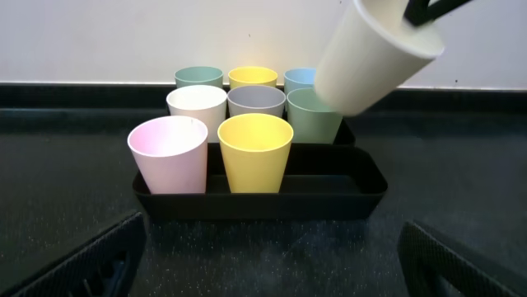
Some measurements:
How far away does the yellow cup near (255, 134) sit from the point where this was shot, in m? -> 0.311 metres.
Determine whether the yellow cup near (255, 134) is narrower than 0.03 metres. -> No.
Before I do anything, I need to know how wide the pink cup near (167, 140) is. I need it in m. -> 0.069 metres.
How far is the pink cup near (167, 140) located from the black tray near (342, 199), in m? -> 0.199 metres.
